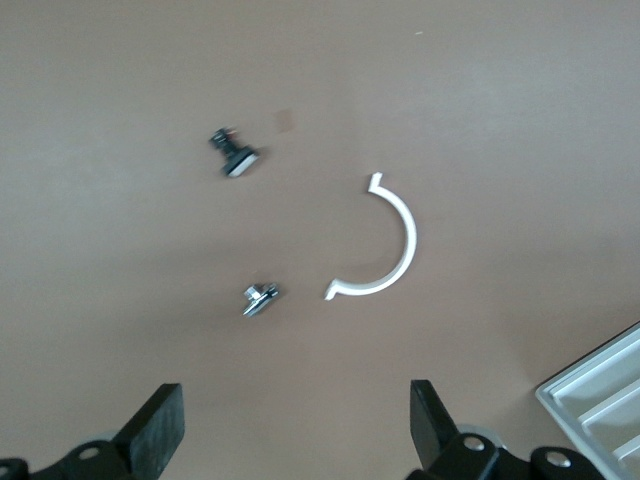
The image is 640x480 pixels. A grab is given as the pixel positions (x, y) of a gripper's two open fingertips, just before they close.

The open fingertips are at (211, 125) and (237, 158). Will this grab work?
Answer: No

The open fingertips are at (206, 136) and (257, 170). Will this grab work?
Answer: Yes

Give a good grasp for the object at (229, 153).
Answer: [[221, 178], [252, 137]]

